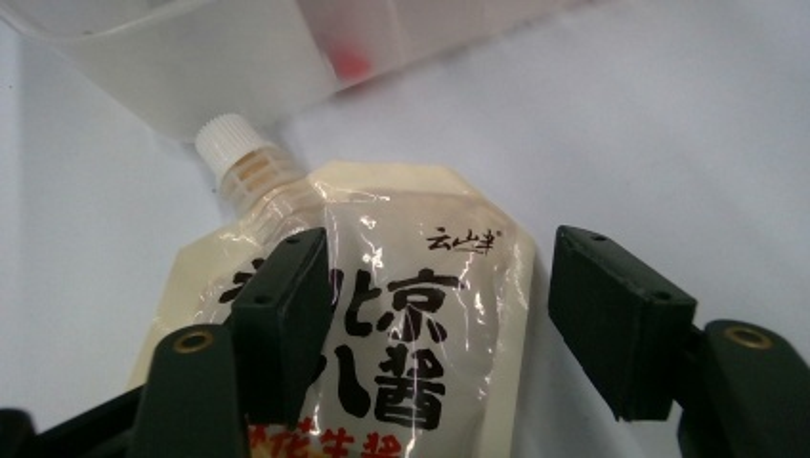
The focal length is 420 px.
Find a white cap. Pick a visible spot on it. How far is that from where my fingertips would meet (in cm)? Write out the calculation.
Where the fingertips would meet: pixel (437, 253), depth ≈ 11.2 cm
White cap: pixel (228, 138), depth ≈ 11.6 cm
Forward = object depth − fingertip depth = 11.6 − 11.2 = 0.4 cm
Right of the fingertips ≈ -5.8 cm
Down from the fingertips ≈ -3.2 cm
Distance = √(forward² + right² + down²) = √(0.4² + (-5.8)² + (-3.2)²) = 6.6 cm
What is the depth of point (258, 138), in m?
0.119
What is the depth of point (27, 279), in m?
0.126
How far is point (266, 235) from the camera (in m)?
0.109
